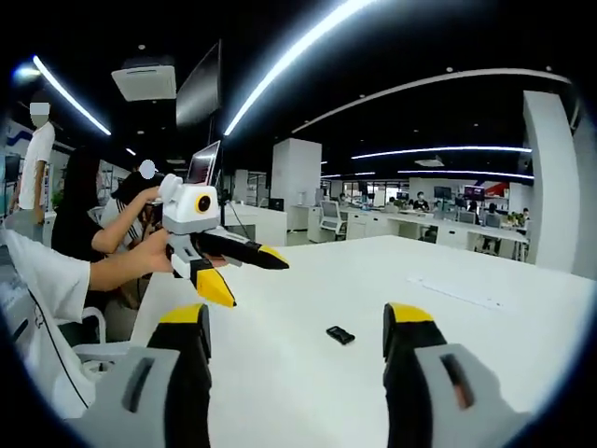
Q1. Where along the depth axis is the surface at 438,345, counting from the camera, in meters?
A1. 0.05

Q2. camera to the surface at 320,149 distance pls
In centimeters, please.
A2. 517

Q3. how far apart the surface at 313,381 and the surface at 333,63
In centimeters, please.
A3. 294

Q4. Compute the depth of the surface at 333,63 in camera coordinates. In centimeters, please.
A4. 195

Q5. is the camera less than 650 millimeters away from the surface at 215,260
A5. yes

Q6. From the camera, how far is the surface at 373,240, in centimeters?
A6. 98

